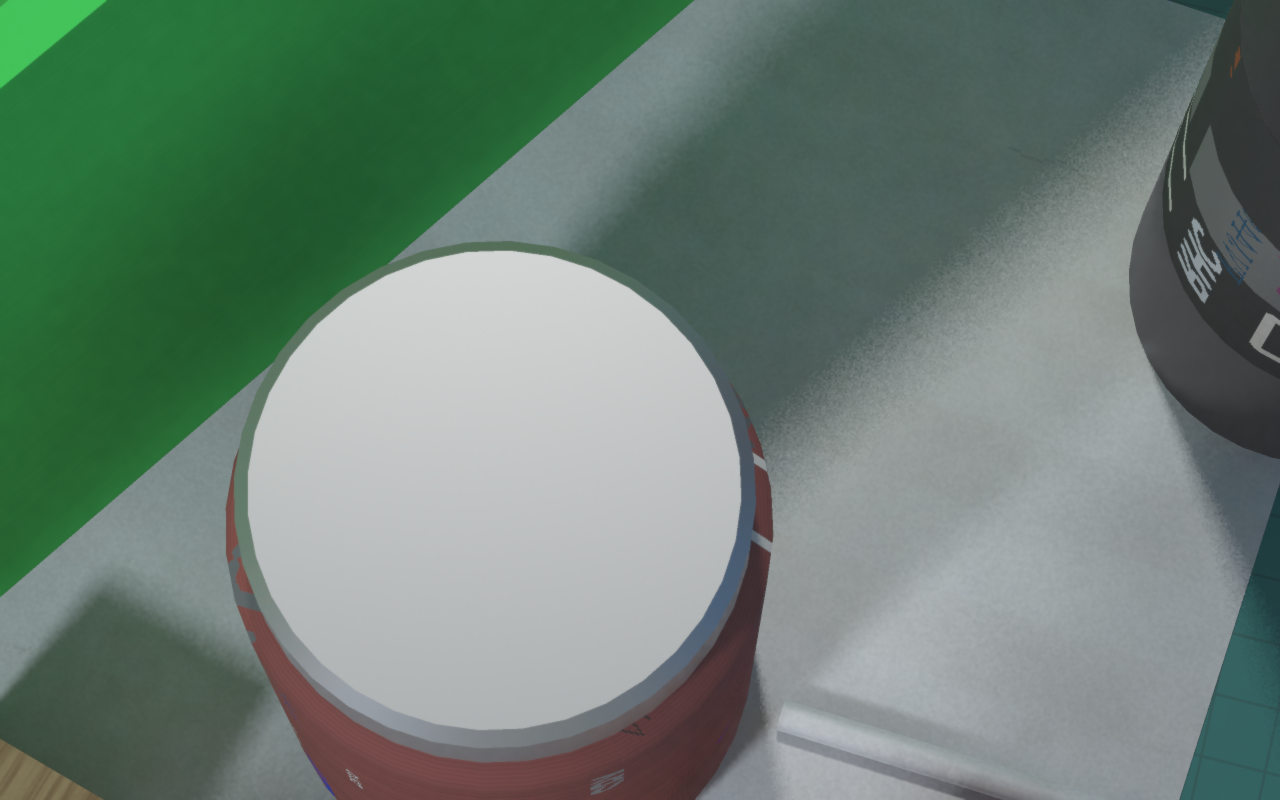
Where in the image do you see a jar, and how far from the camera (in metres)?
[502,534], 0.482 metres

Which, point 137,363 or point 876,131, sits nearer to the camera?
point 137,363

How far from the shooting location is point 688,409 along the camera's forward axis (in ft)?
1.597

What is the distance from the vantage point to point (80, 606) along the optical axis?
1.944ft

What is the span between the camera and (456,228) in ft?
1.999

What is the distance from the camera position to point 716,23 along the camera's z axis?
619 millimetres

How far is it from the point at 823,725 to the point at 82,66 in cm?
18.9

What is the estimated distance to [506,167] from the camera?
612 millimetres

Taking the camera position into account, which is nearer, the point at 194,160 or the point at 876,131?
the point at 194,160

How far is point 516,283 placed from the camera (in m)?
0.491

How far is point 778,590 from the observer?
594mm

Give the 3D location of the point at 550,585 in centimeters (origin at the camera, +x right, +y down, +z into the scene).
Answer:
(-1.2, 2.4, 48.0)

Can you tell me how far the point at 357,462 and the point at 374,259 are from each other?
12.0 cm

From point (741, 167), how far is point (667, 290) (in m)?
0.025

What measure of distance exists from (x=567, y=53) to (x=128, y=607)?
113 mm

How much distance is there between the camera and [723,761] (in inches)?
23.08

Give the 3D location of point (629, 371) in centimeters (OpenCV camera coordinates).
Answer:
(-0.1, -0.4, 48.8)

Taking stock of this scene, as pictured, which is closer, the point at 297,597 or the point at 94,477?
the point at 297,597
